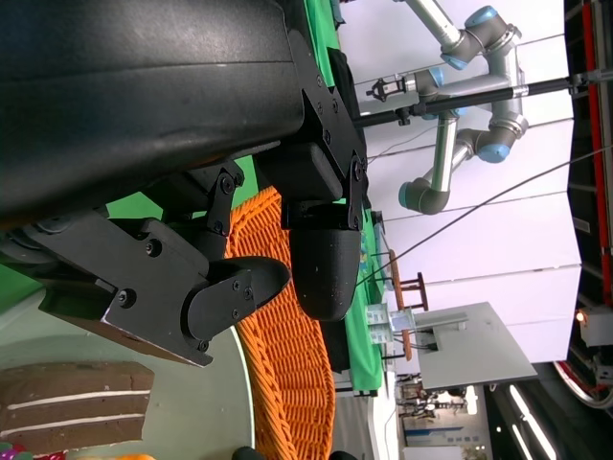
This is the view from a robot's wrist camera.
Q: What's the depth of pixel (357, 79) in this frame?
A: 1.829 metres.
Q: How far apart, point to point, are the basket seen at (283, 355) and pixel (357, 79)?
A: 1.657 metres.
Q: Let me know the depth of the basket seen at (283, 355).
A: 0.459 metres.
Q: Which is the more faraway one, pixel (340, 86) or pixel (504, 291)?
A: Pixel (504, 291).
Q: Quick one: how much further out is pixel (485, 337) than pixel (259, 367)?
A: 1.083 metres.
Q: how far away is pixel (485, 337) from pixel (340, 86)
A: 1.012 metres.
